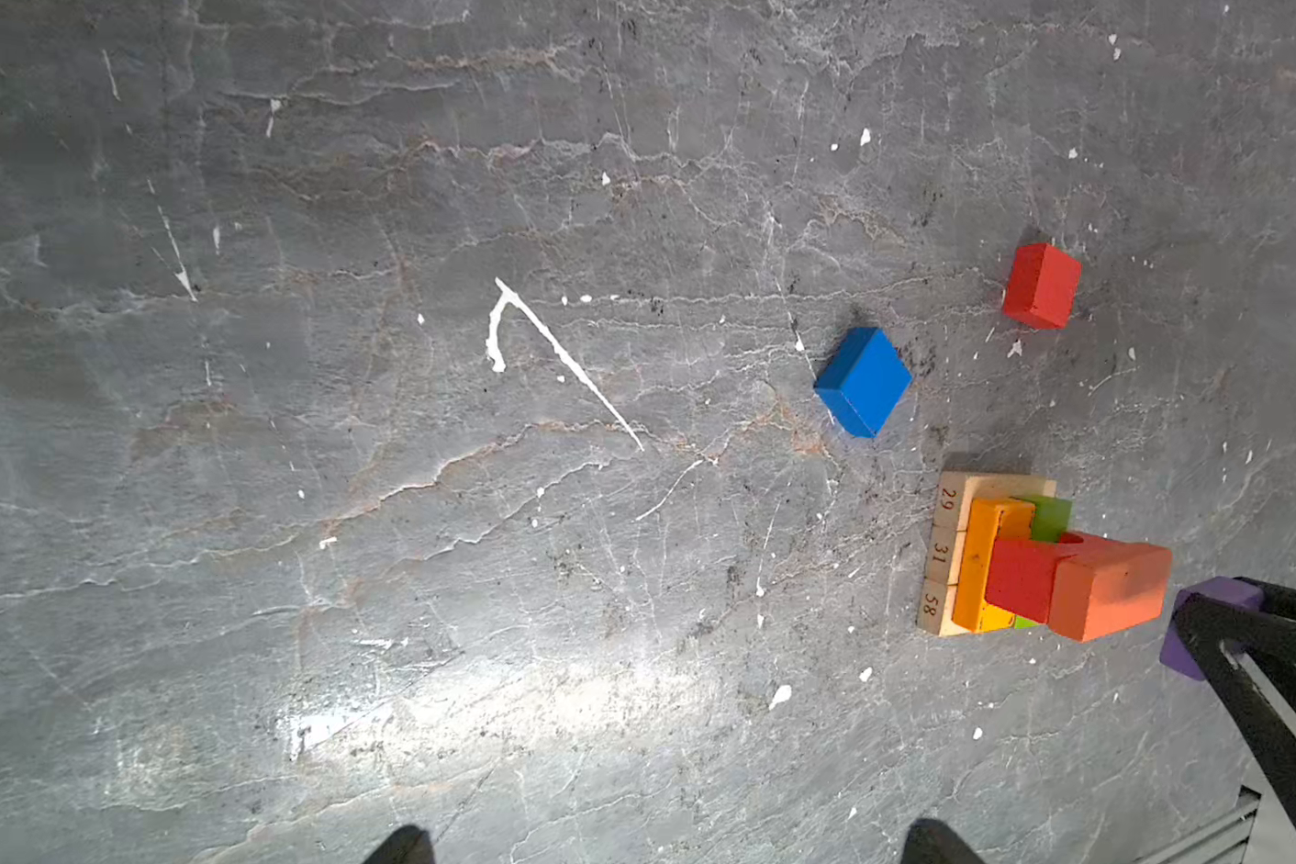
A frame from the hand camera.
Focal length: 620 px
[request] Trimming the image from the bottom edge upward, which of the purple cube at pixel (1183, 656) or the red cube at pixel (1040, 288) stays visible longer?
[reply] the red cube
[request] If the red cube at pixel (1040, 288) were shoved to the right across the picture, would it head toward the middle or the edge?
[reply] the edge
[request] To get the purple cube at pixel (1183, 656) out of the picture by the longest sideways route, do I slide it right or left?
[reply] left
